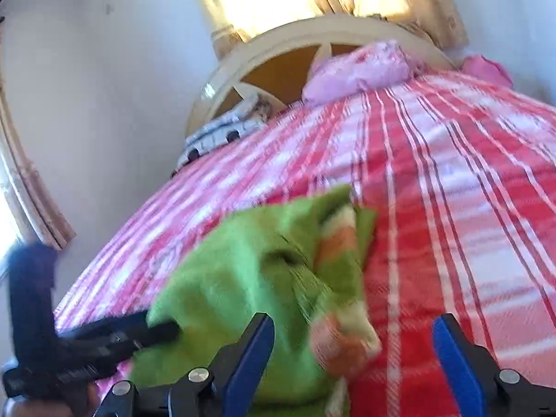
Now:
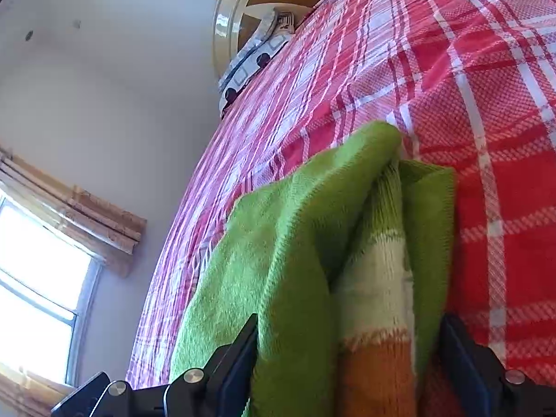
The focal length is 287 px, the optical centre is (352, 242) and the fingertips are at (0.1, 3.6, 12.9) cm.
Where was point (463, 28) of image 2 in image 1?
[399, 153]
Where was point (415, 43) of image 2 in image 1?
[370, 158]
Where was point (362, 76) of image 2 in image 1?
[332, 168]
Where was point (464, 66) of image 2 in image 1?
[393, 171]
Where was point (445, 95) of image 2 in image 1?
[379, 182]
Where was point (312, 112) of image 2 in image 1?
[292, 182]
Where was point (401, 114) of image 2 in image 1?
[354, 188]
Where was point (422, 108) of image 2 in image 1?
[365, 187]
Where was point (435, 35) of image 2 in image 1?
[382, 155]
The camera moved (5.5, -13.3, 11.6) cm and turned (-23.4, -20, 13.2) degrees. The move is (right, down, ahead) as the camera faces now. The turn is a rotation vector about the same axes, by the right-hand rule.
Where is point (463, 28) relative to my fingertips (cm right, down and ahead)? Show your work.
Match in image 1: (399, 153)
Lens distortion: too large to triangulate
Depth by eye ≈ 17.2 cm
Right of the camera ≈ 9.1 cm
Down from the camera ≈ -17.6 cm
From the fingertips = (right, down, depth) - fingertips = (9.1, -17.6, 17.2) - (0.1, 3.6, 12.9) = (9.0, -21.2, 4.3) cm
Between the fingers? no
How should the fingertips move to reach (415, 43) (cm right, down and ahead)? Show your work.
Match in image 1: (370, 158)
Lens distortion: too large to triangulate
Depth by eye ≈ 20.2 cm
Right of the camera ≈ 5.5 cm
Down from the camera ≈ -17.5 cm
From the fingertips = (right, down, depth) - fingertips = (5.5, -17.5, 20.2) - (0.1, 3.6, 12.9) = (5.4, -21.1, 7.3) cm
Between the fingers? no
